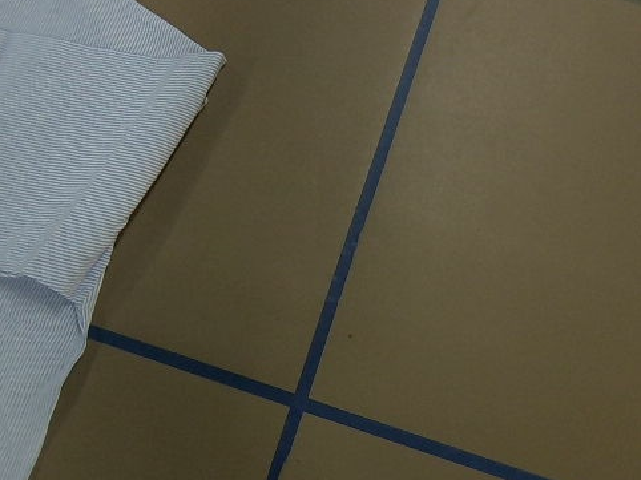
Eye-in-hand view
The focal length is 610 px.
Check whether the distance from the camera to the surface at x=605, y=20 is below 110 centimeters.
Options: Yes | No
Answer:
Yes
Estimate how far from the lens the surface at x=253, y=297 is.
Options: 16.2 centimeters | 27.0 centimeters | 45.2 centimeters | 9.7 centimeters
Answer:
45.2 centimeters
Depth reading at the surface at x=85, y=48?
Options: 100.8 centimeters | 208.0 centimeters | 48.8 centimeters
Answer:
48.8 centimeters
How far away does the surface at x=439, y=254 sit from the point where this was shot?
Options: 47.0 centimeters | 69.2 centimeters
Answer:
47.0 centimeters
